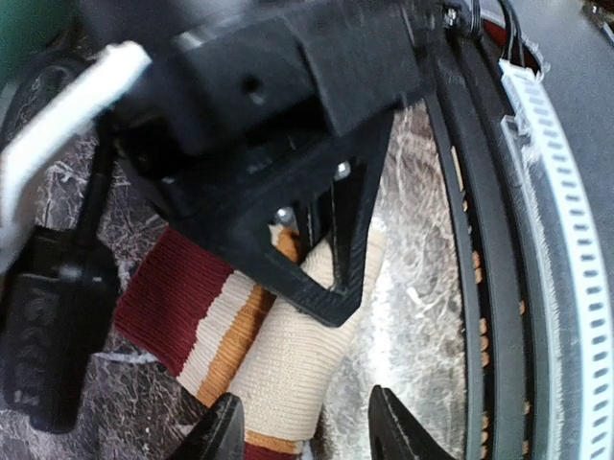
Seen from the camera, the spot at (x=531, y=407) lies at a depth of 0.13 m.
The depth of the spot at (x=400, y=414) is 0.07 m.
The spot at (x=554, y=66) appears at a camera distance of 0.23 m.
The spot at (x=478, y=84) sits 0.21 m from the camera.
Between the spot at (x=256, y=168) and the spot at (x=511, y=32), the one lying at greater depth is the spot at (x=511, y=32).
Along the camera's viewing axis, the spot at (x=239, y=310) is 0.13 m out.
In the real scene, the spot at (x=554, y=66) and the spot at (x=478, y=84) are separated by 0.14 m, point to point.
